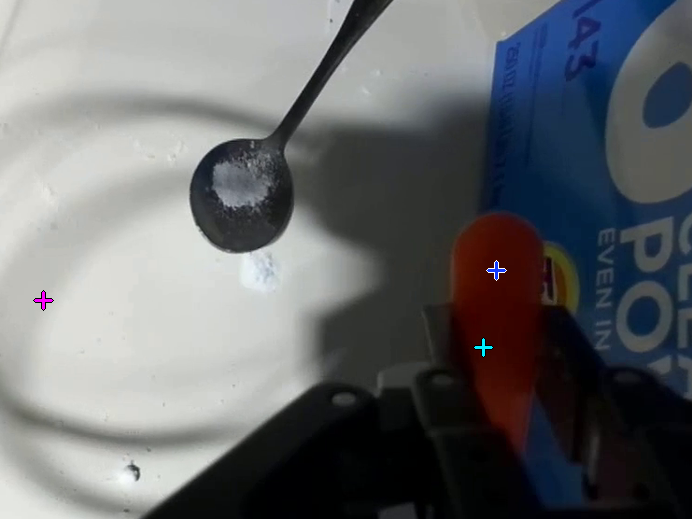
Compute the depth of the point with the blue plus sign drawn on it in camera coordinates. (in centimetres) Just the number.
16

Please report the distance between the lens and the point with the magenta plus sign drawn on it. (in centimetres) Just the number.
24

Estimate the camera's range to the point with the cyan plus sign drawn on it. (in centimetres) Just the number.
16

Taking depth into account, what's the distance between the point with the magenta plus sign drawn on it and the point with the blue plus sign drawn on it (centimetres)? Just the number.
16

